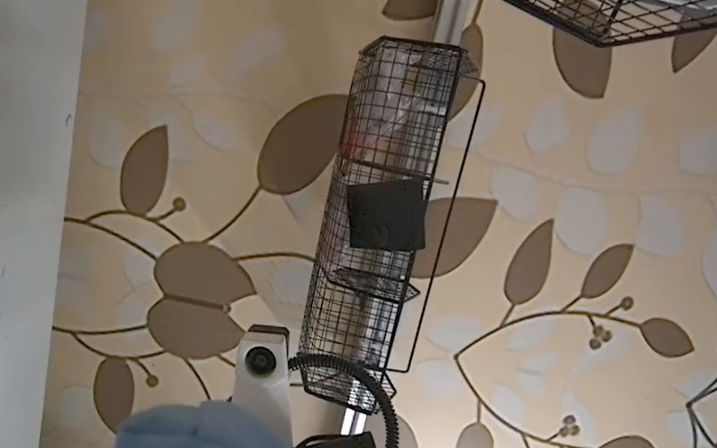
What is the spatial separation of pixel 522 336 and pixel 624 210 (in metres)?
0.193

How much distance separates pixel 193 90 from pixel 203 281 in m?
0.224

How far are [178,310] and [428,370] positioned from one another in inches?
13.59

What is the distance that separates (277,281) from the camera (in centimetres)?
77.4

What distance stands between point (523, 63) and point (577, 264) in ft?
0.818

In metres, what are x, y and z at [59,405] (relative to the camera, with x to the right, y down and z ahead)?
(-0.412, 0.233, 0.741)

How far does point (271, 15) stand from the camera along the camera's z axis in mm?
731

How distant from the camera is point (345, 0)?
2.441 feet

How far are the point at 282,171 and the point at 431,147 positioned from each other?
209 millimetres

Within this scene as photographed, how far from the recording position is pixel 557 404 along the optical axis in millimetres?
860

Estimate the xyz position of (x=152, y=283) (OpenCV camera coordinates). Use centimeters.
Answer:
(-27.2, 7.4, 74.5)

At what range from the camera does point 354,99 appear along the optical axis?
26.85 inches

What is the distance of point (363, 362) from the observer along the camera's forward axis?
77.1cm

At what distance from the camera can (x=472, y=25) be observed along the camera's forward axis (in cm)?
77.3

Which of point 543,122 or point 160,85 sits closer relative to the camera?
point 160,85

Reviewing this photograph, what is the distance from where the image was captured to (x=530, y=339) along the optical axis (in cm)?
84.1

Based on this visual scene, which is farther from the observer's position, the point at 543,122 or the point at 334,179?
the point at 543,122

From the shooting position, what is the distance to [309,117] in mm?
754

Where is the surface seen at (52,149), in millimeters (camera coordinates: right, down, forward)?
(-309, -71, 566)

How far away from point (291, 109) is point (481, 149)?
240mm

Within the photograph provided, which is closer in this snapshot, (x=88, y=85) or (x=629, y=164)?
(x=88, y=85)
